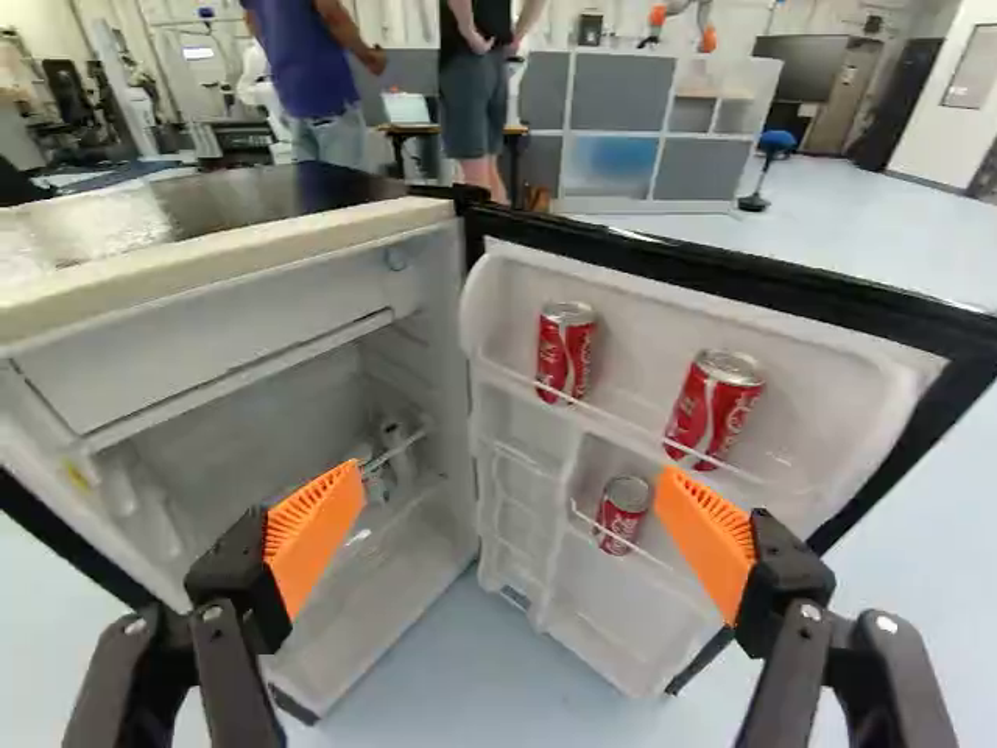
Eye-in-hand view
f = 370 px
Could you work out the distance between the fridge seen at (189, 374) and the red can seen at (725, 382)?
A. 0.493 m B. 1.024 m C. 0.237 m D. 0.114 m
A
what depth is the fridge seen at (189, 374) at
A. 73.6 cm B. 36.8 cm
B
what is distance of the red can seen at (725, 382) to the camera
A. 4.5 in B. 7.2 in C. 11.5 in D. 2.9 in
C
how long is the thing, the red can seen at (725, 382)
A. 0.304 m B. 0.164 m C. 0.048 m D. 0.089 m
D
